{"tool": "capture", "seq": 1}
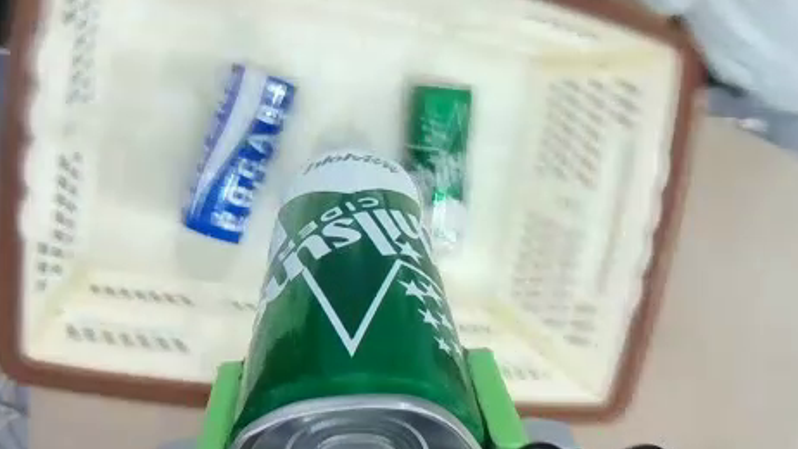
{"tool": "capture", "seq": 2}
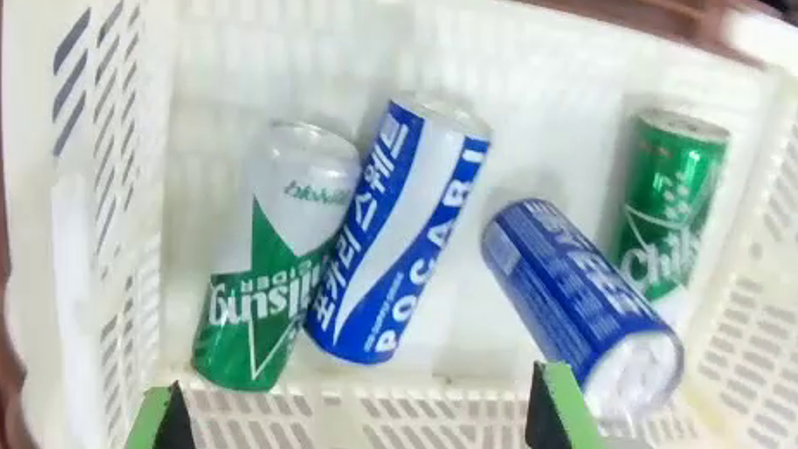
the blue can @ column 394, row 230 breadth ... 47 mm.
